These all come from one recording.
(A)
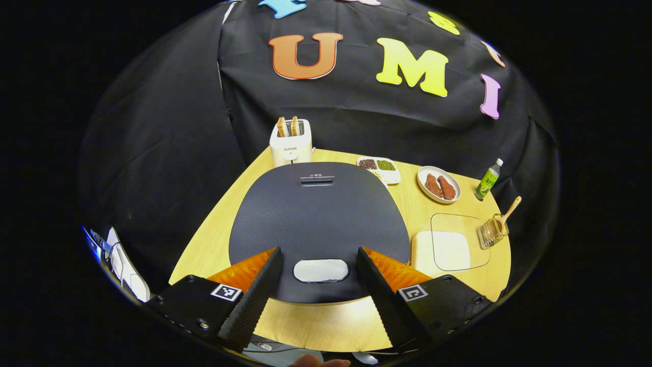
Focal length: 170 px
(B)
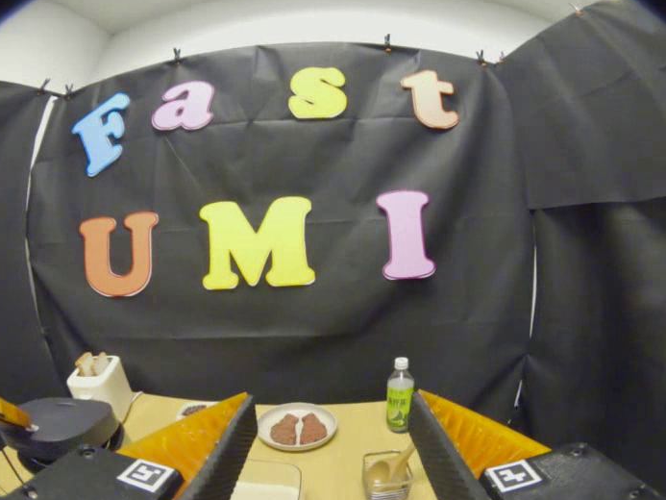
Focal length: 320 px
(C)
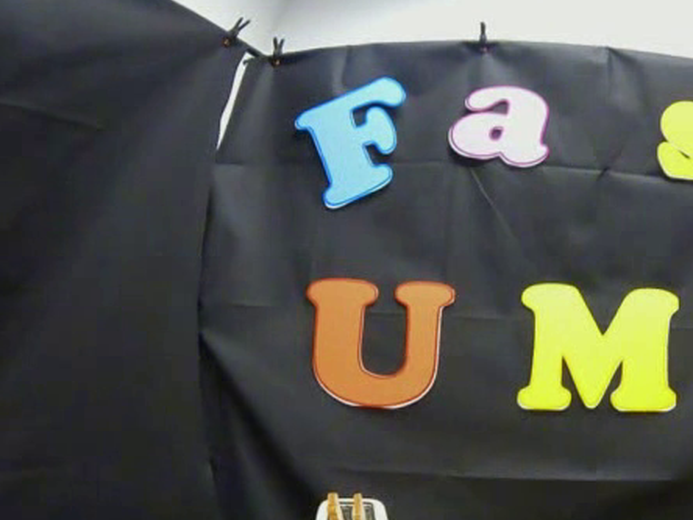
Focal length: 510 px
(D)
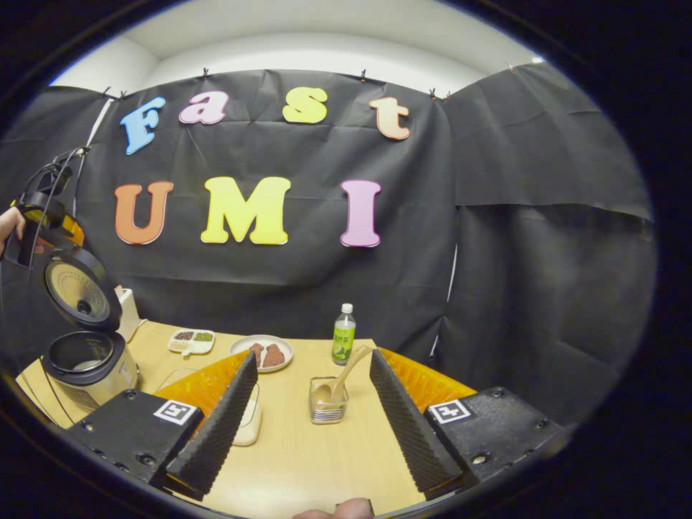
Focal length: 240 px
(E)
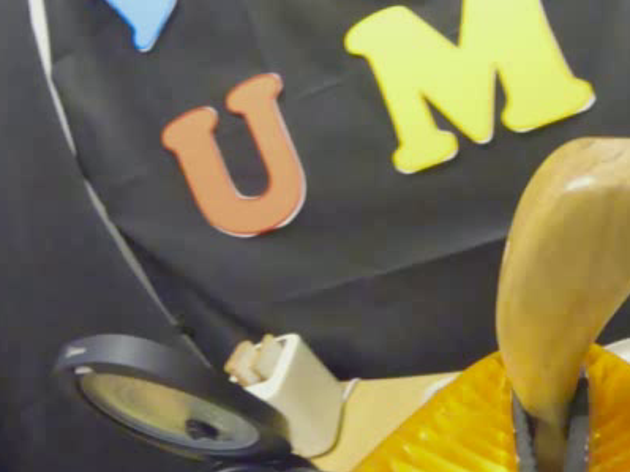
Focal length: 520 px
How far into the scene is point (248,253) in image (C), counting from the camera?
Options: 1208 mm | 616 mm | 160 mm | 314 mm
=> 1208 mm
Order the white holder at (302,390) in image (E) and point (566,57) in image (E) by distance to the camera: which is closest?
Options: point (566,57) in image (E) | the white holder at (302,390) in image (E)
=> point (566,57) in image (E)
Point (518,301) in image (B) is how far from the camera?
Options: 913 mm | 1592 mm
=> 913 mm
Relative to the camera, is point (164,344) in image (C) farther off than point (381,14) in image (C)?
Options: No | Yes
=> No
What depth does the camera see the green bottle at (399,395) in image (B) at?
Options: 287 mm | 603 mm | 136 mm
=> 603 mm
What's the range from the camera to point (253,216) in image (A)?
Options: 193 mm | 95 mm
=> 193 mm
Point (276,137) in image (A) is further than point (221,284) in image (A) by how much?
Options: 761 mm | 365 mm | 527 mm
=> 365 mm
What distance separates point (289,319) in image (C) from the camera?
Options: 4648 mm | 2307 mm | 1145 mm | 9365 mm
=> 1145 mm
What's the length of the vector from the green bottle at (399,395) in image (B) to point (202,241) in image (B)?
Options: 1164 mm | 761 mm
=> 761 mm
